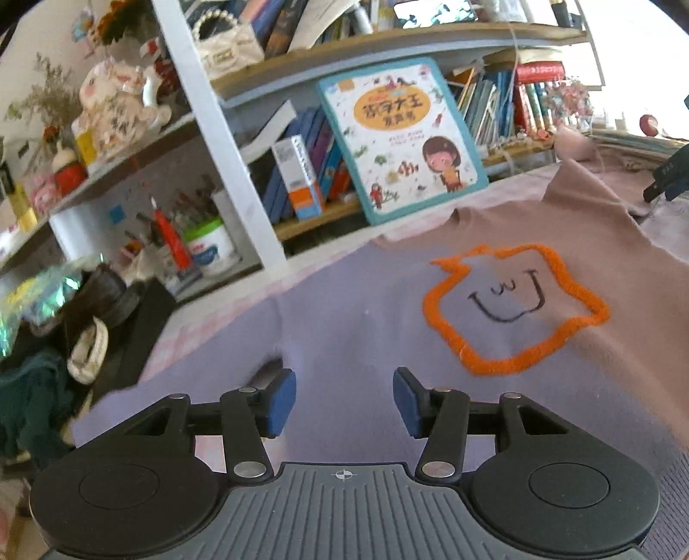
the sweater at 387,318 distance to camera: 10.9 in
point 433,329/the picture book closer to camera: point 433,329
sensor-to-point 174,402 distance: 3.3 in
